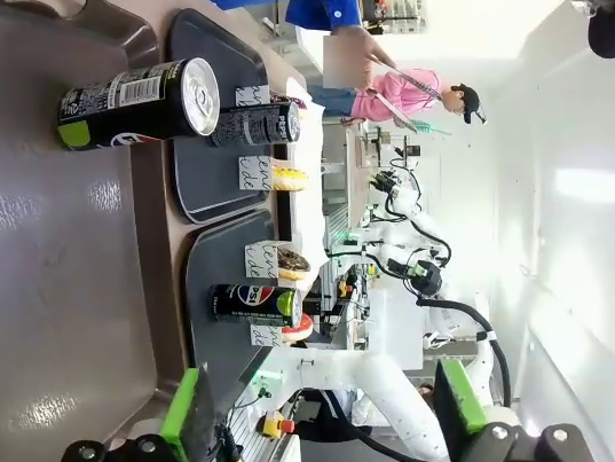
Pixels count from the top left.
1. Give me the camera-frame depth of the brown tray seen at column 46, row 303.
About 25 cm.
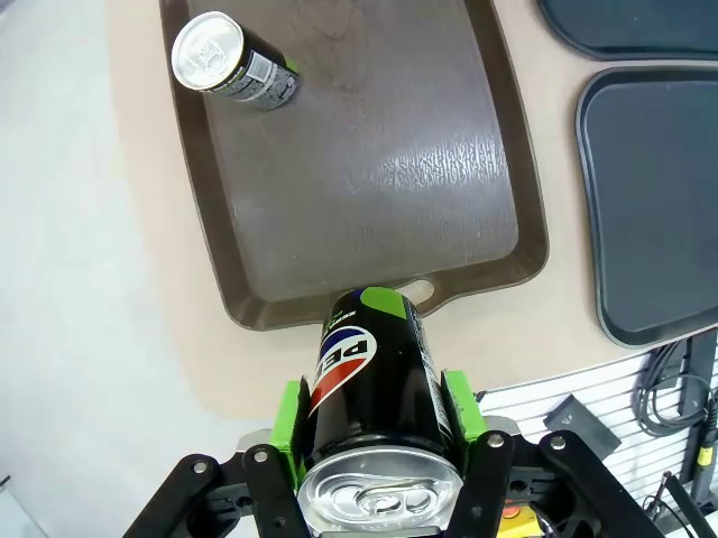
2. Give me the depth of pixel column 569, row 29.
About 28 cm.
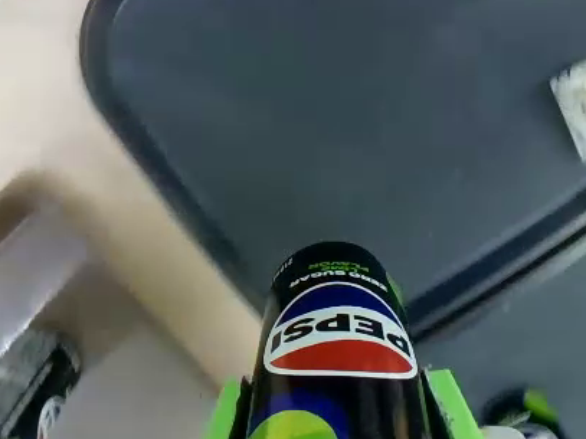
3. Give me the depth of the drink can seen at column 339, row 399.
About 11 cm.
